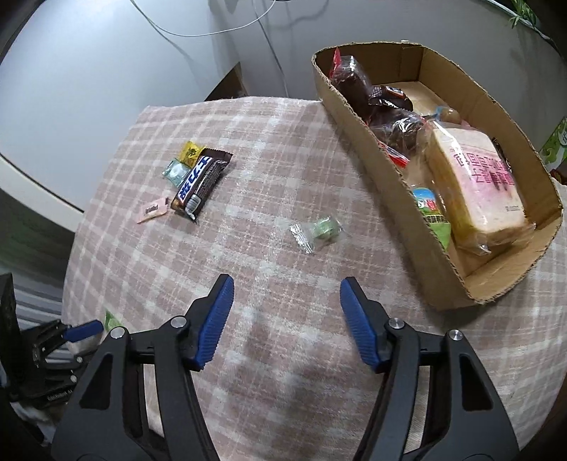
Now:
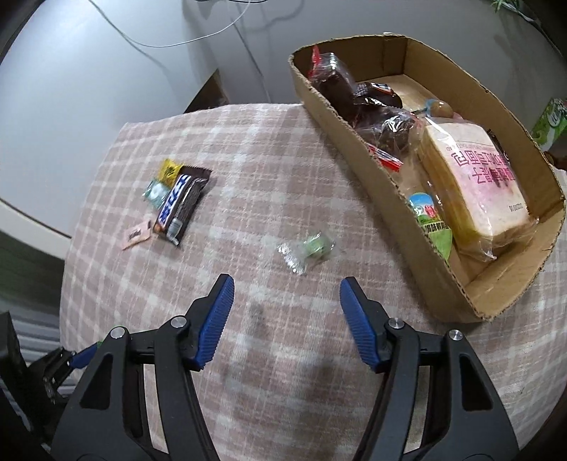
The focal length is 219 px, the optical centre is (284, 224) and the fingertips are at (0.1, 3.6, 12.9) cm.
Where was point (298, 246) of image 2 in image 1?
[309, 228]
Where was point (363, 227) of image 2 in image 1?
[369, 216]
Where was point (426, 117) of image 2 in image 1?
[434, 121]
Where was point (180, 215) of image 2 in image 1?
[199, 192]
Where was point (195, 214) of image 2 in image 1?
[213, 193]
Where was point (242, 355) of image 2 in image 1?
[246, 327]
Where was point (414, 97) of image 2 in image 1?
[426, 103]
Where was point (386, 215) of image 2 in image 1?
[392, 207]
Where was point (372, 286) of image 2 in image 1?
[374, 270]
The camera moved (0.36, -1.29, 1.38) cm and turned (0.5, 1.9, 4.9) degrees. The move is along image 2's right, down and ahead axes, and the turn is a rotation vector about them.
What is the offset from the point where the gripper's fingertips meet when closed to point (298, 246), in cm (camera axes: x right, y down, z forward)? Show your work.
Match in image 1: (309, 228)
Lens distortion: small
Corrected for the turn = (309, 228) rotated by (-0.5, -1.9, -4.9) degrees = (302, 228)
Parallax in y = 228 − 246 = -18 px
Pixels from centre = 228 − 224 = 4 px
Depth = (focal length × move down − pixels from centre × move ahead) / parallax = (219 × (-1.29) − 4 × 1.38) / (-18) = (-282.51 − 5.52) / (-18) = -288.03 / (-18) = 16.0 cm
Right of the camera = (x − centre x) × depth / focal length = (298 − 284) × 16.0 / 219 = 1.0 cm
Down from the camera = (y − centre y) × depth / focal length = (246 − 224) × 16.0 / 219 = 1.6 cm
From the fingertips = (right, down, depth) − fingertips = (1.0, 1.6, 16.0) − (0.1, 3.6, 12.9) = (0.9, -2.0, 3.1) cm
Between the fingers? no
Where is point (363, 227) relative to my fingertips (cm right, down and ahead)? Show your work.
Match in image 1: (369, 216)
Lens distortion: small
Corrected for the turn = (369, 216) rotated by (-0.5, -1.9, -4.9) degrees = (360, 211)
Parallax in y = 211 − 227 = -16 px
Pixels from centre = 211 − 224 = -13 px
Depth = (focal length × move down − pixels from centre × move ahead) / parallax = (219 × (-1.29) − (-13) × 1.38) / (-16) = (-282.51 − (-17.94)) / (-16) = -264.57 / (-16) = 16.5 cm
Right of the camera ≈ 6.3 cm
Down from the camera ≈ 0.3 cm
From the fingertips = (right, down, depth) − fingertips = (6.3, 0.3, 16.5) − (0.1, 3.6, 12.9) = (6.2, -3.3, 3.6) cm
Between the fingers? no
